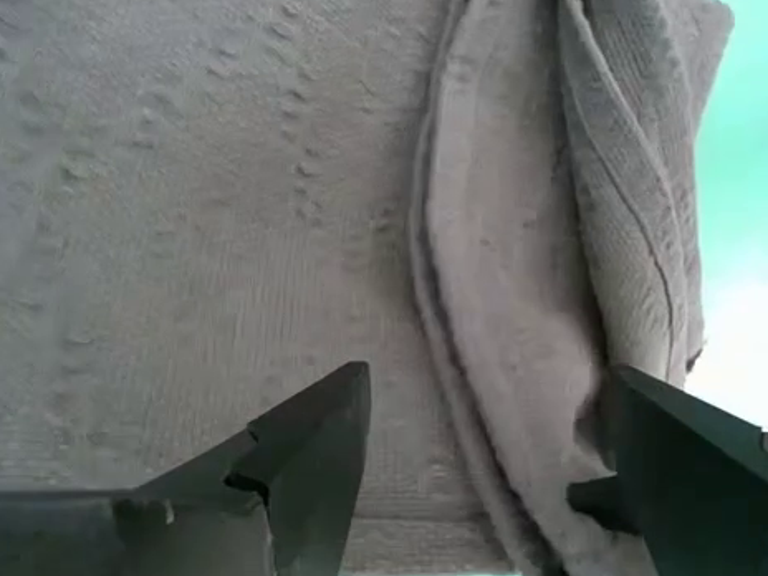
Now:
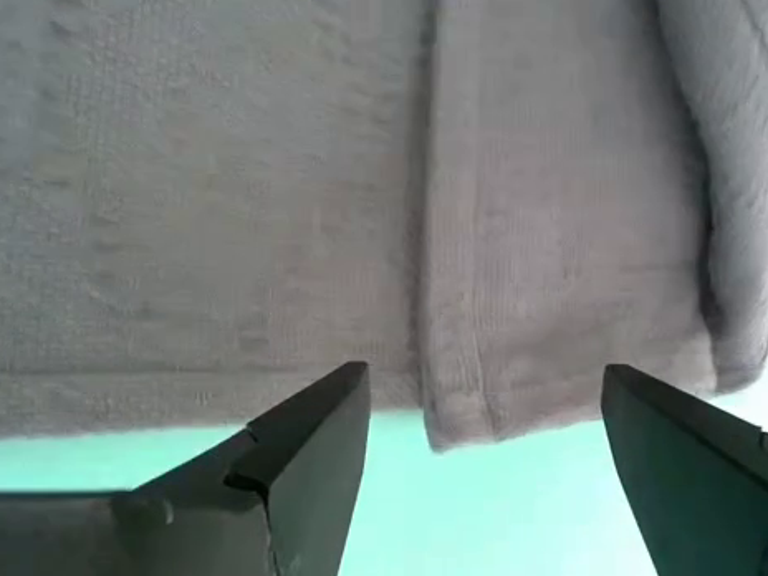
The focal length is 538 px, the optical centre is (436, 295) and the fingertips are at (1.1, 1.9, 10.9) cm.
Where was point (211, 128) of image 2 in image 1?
[189, 268]
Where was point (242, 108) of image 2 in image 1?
[220, 253]
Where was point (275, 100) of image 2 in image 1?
[251, 249]
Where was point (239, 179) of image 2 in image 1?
[210, 314]
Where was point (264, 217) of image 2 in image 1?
[231, 349]
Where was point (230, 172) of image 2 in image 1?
[202, 308]
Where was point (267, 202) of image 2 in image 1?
[235, 336]
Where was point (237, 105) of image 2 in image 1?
[215, 250]
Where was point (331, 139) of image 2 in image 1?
[300, 283]
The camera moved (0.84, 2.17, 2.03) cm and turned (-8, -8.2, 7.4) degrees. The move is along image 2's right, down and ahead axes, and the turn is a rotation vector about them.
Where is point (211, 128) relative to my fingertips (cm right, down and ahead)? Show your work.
Same point in image 1: (189, 268)
Lens distortion: small
Corrected for the turn = (189, 268) rotated by (8, 8.2, -7.4) degrees = (268, 221)
Shift in y = 221 - 128 = 93 px
Pixels from centre = 221 - 295 = -74 px
Depth = (focal length * move down - pixels from centre * move ahead) / shift = (538 * 2.17 - (-74) * 2.03) / 93 = (1167.46 - (-150.22)) / 93 = 1317.68 / 93 = 14.2 cm
Right of the camera = (x - centre x) * depth / focal length = (211 - 436) * 14.2 / 538 = -5.9 cm
Down from the camera = (y - centre y) * depth / focal length = (128 - 295) * 14.2 / 538 = -4.4 cm
Offset = (right, down, depth) - fingertips = (-5.9, -4.4, 14.2) - (1.1, 1.9, 10.9) = (-7.0, -6.3, 3.3) cm
Between the fingers? no
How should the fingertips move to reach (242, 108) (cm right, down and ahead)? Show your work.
Same point in image 1: (220, 253)
Lens distortion: small
Corrected for the turn = (220, 253) rotated by (8, 8.2, -7.4) degrees = (294, 203)
Shift in y = 203 - 108 = 95 px
Pixels from centre = 203 - 295 = -92 px
Depth = (focal length * move down - pixels from centre * move ahead) / shift = (538 * 2.17 - (-92) * 2.03) / 95 = (1167.46 - (-186.76)) / 95 = 1354.22 / 95 = 14.3 cm
Right of the camera = (x - centre x) * depth / focal length = (242 - 436) * 14.3 / 538 = -5.2 cm
Down from the camera = (y - centre y) * depth / focal length = (108 - 295) * 14.3 / 538 = -5.0 cm
Offset = (right, down, depth) - fingertips = (-5.2, -5.0, 14.3) - (1.1, 1.9, 10.9) = (-6.3, -6.9, 3.4) cm
Between the fingers? no
